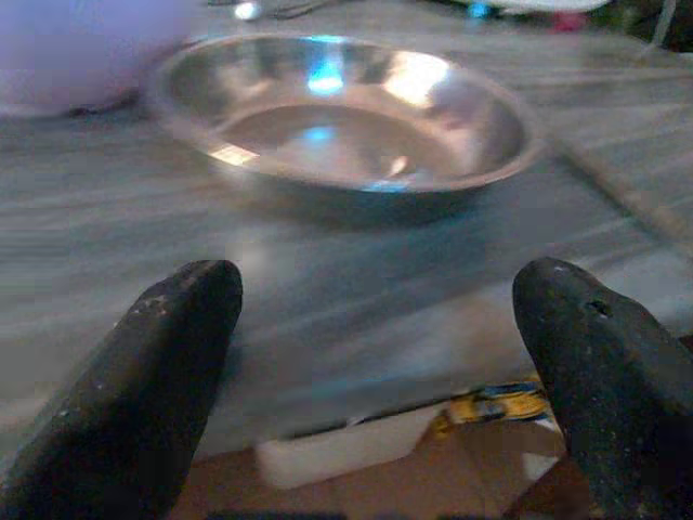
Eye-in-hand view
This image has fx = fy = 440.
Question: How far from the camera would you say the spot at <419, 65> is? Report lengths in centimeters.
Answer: Estimated at 20.4 centimeters.

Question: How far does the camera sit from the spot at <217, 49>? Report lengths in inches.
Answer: Looks like 7.2 inches.

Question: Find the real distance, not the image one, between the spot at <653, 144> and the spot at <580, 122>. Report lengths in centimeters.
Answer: Roughly 3.9 centimeters in a straight line.

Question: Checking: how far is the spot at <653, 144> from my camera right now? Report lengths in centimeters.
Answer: About 24.2 centimeters from the camera.

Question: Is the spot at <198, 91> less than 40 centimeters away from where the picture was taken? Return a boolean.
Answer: True

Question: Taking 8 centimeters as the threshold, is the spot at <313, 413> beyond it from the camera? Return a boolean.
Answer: True

